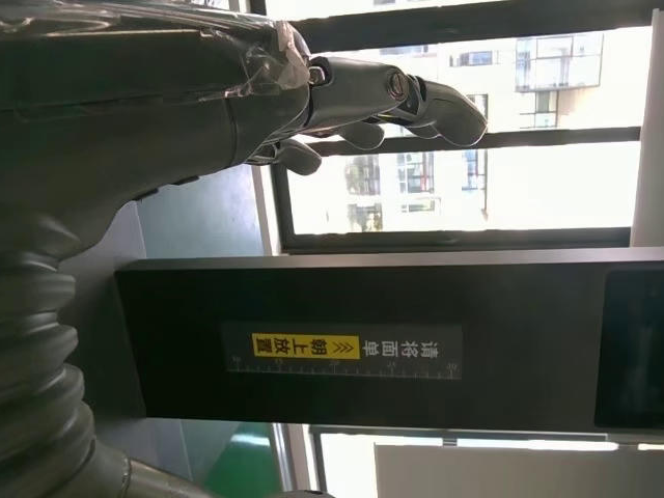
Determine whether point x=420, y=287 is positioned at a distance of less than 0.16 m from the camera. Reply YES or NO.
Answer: NO
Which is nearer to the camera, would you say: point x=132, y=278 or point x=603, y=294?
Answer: Point x=603, y=294
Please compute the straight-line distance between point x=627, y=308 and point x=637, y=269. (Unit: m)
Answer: 0.028 m
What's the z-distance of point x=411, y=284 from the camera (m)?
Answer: 0.321 m
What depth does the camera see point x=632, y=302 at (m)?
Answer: 0.283 m
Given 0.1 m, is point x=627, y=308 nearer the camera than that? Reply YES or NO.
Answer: NO
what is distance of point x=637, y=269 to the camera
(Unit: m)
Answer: 0.278 m
